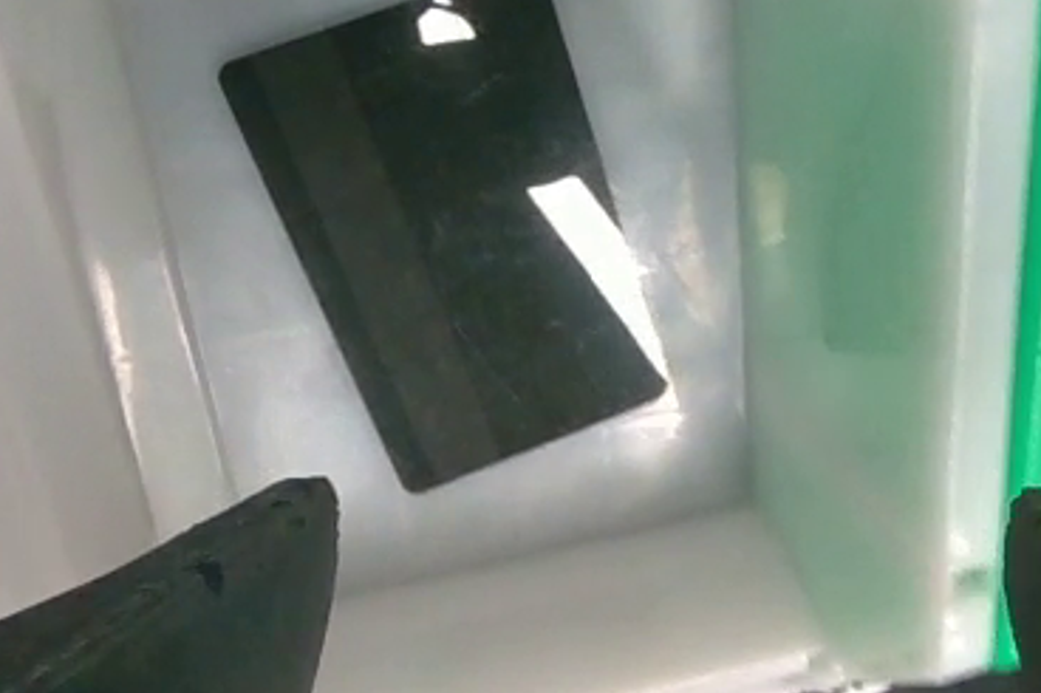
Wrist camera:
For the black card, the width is 5.3 cm.
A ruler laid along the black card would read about 8.3 cm.
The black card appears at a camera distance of 19.9 cm.
